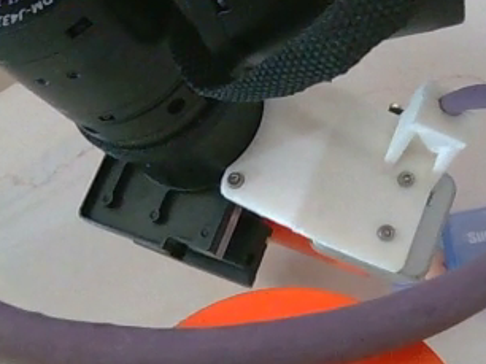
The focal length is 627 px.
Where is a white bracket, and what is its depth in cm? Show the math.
Pixel: (336, 175)
Endpoints: (262, 123), (451, 196)
Apparent size = √((451 - 262)² + (196 - 123)²) = 203 px
Real size ≈ 7.1 cm
Depth = focal length · real size / apparent size = 627 · 7.1 / 203 = 21.9 cm
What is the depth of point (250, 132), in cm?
21.3
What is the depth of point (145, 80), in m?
0.164
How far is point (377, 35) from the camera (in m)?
0.130
